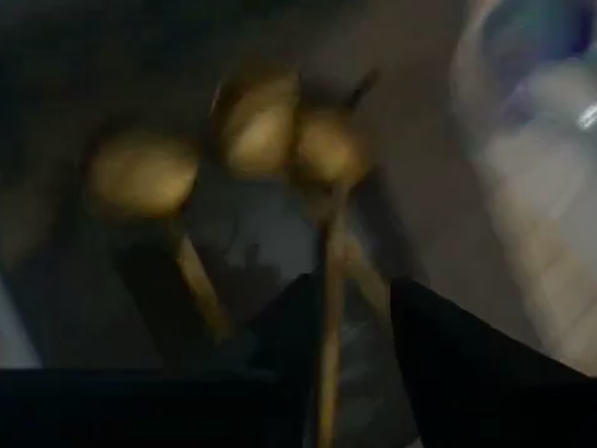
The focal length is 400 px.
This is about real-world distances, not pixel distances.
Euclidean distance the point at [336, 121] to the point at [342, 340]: 3.6 inches.
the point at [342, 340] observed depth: 6.7 inches.
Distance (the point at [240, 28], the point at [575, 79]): 7.8 inches.
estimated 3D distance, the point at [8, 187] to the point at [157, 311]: 2.5 inches.
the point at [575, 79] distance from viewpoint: 8.9 inches.
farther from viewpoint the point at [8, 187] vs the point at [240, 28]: The point at [240, 28].
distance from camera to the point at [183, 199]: 5.8 inches.
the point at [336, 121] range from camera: 6.5 inches.
